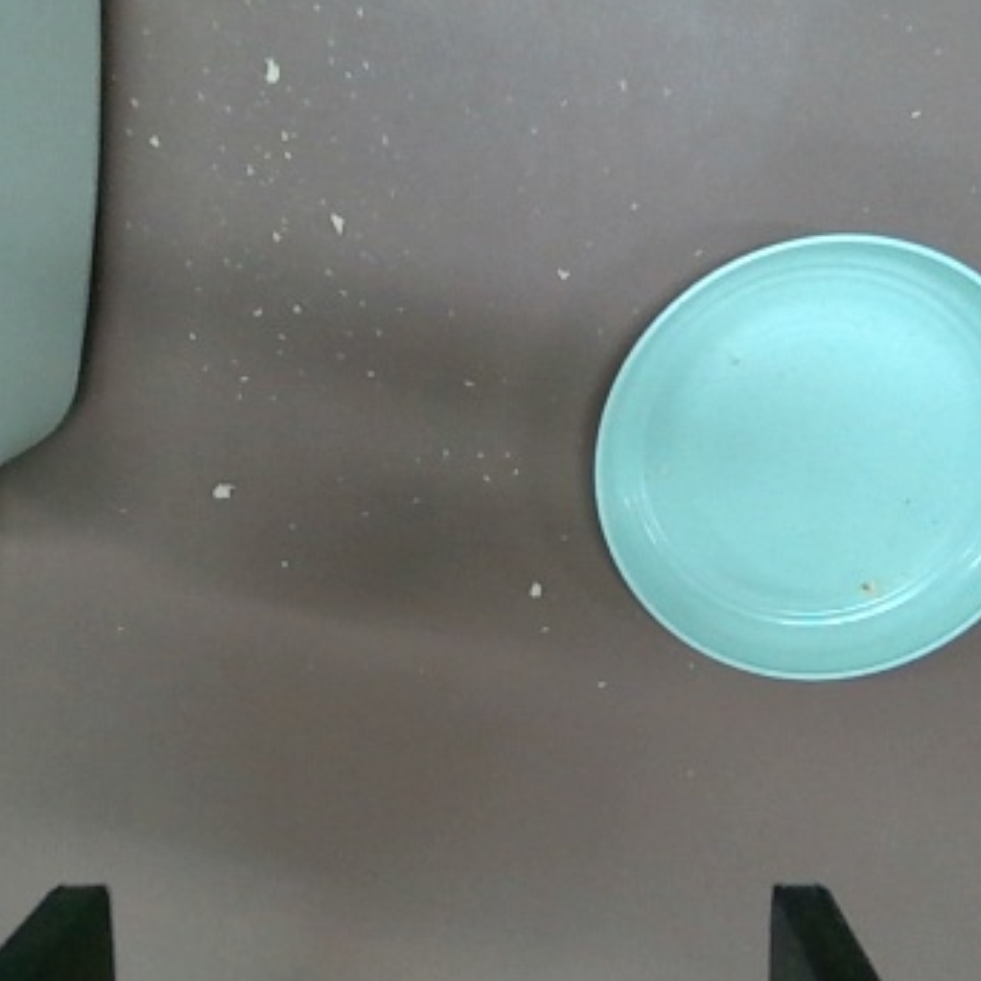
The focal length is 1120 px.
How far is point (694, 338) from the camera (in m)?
0.474
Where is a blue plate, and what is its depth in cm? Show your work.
Pixel: (835, 444)
Opposite edges: (831, 237), (831, 677)
Size in the image = 677 - 237 = 440 px
True size: about 19.9 cm
Depth = focal length * true size / size in the image = 1120 * 19.9 / 440 = 50.7 cm
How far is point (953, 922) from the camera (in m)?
0.570
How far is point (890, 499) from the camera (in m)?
0.497
